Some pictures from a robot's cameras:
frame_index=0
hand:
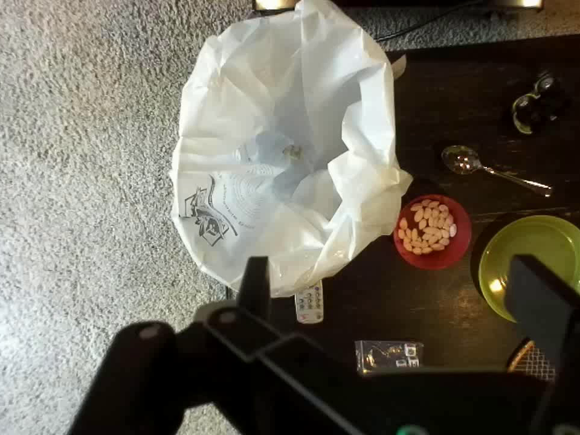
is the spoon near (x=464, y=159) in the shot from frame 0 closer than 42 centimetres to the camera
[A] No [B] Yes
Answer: A
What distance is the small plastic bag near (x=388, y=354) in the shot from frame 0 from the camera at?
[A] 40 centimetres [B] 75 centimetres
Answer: B
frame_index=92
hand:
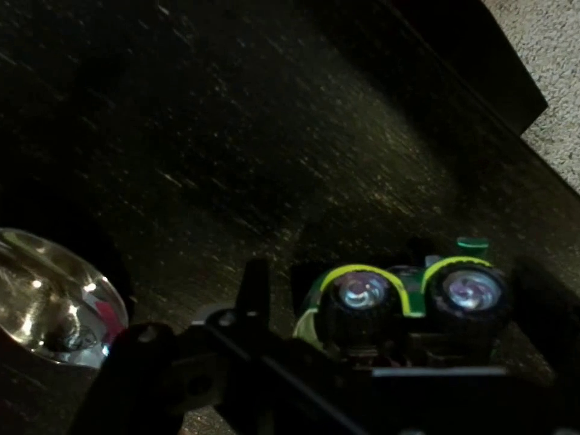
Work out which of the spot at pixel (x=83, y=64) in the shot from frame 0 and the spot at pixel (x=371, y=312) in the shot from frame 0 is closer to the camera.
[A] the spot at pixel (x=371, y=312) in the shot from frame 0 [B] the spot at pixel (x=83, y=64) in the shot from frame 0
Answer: A
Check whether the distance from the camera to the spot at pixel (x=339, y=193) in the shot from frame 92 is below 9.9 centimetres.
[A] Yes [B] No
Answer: B
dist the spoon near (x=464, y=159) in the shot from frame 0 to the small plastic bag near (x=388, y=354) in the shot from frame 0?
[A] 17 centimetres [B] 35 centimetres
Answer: B
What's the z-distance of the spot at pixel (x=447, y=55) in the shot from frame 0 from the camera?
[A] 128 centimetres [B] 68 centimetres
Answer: B
